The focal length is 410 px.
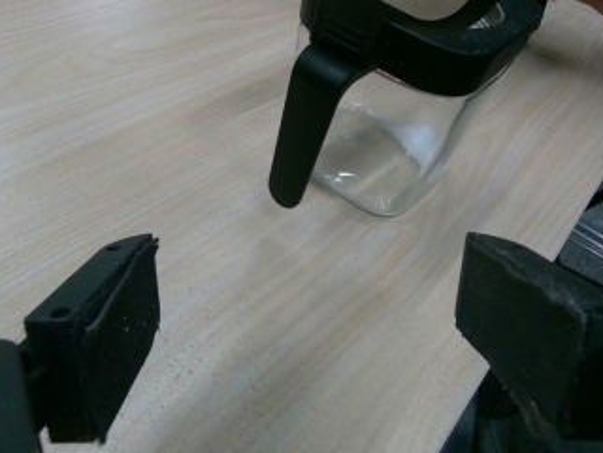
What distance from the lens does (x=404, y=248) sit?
18.3 cm

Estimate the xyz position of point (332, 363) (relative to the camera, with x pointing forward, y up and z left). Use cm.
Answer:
(14.4, -4.8, -1.1)

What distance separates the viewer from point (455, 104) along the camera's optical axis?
0.488 feet

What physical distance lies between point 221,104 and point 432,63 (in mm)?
131

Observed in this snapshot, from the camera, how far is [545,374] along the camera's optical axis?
2.86 inches

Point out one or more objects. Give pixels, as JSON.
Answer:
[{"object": "jar", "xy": [391, 142]}]

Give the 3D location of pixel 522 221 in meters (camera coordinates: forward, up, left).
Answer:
(0.207, 0.002, -0.108)

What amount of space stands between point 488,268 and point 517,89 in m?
0.254

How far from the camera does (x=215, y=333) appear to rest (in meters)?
0.144

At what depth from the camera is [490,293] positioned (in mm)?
89

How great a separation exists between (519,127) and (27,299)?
0.276 m

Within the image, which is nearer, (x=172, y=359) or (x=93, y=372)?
(x=93, y=372)

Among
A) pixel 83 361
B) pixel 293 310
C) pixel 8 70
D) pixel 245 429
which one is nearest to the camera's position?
pixel 83 361

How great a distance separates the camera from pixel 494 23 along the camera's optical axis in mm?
142

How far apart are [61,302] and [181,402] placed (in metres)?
0.077

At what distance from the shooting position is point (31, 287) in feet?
0.462

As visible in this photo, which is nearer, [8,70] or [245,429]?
[245,429]

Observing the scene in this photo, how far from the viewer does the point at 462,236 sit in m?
0.193
